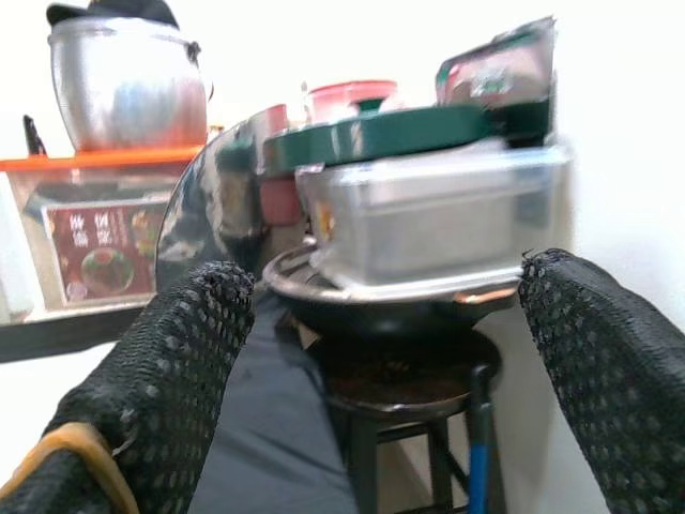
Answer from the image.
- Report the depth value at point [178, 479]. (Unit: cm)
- 6.4 cm
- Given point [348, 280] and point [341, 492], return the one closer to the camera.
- point [341, 492]
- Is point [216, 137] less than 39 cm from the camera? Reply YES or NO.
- NO
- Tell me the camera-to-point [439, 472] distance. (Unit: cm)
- 78.9 cm
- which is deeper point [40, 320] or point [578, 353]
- point [40, 320]
